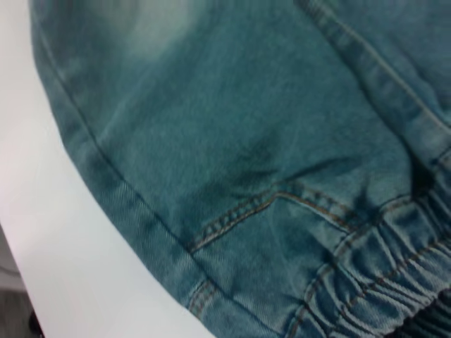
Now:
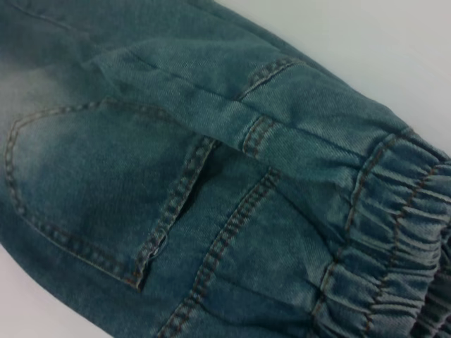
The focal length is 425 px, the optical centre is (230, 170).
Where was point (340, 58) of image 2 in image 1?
out of view
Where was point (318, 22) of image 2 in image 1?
out of view
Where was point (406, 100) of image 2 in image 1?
out of view
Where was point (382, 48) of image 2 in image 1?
out of view
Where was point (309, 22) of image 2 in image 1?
out of view
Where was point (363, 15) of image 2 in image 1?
out of view
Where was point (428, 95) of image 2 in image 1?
out of view
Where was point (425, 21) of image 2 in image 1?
out of view
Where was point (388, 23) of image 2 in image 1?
out of view
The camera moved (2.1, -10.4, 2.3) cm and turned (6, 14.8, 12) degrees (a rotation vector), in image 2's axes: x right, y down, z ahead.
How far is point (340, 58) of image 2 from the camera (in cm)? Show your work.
In image 1: out of view, so can't triangulate
Estimated depth ≈ 28.5 cm
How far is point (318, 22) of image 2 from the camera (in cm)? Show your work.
In image 1: out of view, so can't triangulate
Estimated depth ≈ 30.0 cm
